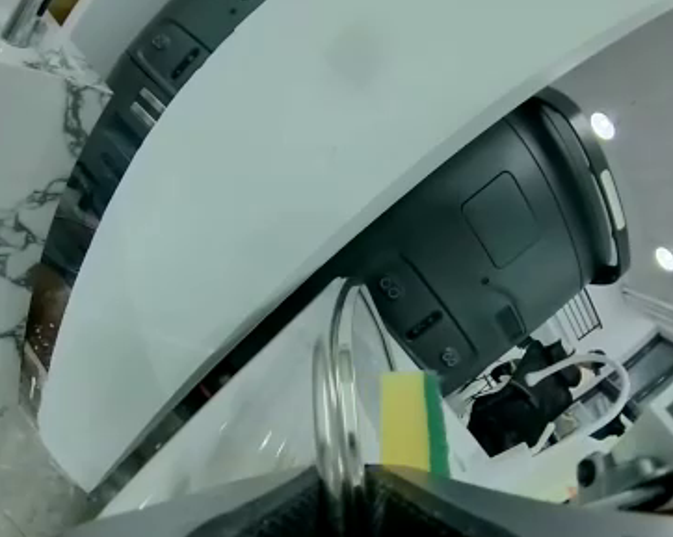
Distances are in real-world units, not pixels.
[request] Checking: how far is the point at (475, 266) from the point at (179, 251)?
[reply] I'd say 493 millimetres.
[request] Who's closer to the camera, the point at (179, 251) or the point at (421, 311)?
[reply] The point at (179, 251) is nearer.
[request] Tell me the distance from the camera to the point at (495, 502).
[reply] Depth: 51 millimetres.
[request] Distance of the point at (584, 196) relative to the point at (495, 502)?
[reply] About 641 millimetres.
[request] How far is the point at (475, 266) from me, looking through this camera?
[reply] 513 millimetres, roughly.
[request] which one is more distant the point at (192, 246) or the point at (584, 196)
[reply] The point at (584, 196) is more distant.
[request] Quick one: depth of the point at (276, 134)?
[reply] The point at (276, 134) sits about 230 millimetres away.
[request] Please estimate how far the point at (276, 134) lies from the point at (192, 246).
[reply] Just about 129 millimetres.
